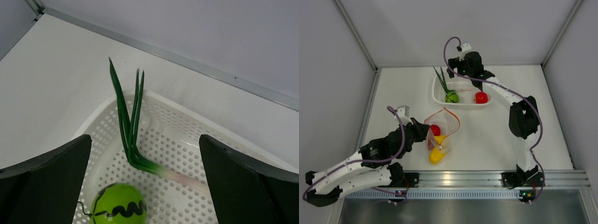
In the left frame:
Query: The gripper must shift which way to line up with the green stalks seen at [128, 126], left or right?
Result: Left.
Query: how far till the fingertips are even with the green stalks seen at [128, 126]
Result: ~10.1 centimetres.
